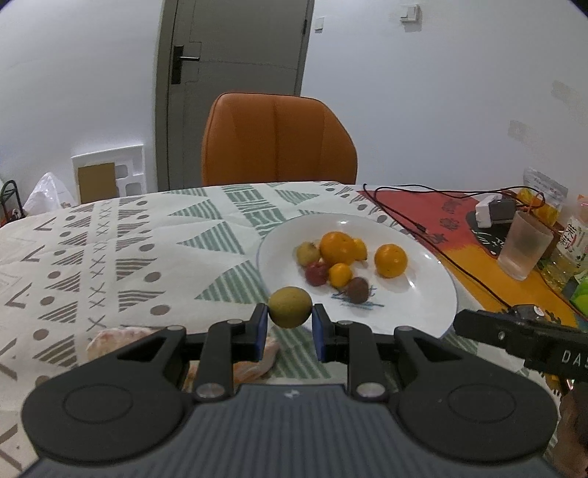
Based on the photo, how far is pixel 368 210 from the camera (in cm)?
42.3

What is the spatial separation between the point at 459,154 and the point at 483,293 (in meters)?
0.628

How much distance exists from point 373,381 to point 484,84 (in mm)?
927

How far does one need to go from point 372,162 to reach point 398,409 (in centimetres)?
120.7

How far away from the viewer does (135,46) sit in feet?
3.235

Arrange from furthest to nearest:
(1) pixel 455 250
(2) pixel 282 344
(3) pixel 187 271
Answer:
(1) pixel 455 250
(3) pixel 187 271
(2) pixel 282 344

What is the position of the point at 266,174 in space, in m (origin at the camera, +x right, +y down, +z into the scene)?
(-0.068, -0.196, 0.735)

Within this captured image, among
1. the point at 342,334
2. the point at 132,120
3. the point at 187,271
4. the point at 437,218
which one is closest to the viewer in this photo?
the point at 342,334

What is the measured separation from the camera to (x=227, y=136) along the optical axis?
1.985ft

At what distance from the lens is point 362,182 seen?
121.8 centimetres

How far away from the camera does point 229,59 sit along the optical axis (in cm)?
126.4

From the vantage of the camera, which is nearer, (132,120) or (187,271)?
(187,271)

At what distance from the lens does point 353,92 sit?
113.8cm

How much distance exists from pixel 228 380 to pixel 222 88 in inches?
64.31

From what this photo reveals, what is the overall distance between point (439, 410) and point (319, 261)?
0.240 meters

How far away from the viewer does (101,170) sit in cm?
122.9

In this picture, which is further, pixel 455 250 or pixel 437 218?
pixel 437 218

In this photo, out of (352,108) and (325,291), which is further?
(352,108)

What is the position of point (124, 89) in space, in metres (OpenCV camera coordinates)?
(-0.903, -0.850, 1.101)

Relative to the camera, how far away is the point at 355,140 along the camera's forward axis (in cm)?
120.8

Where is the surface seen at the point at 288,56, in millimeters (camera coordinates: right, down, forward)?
(-17, -1154, 1380)

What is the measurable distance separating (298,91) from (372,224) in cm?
153.6

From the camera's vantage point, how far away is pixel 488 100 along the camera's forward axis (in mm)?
574
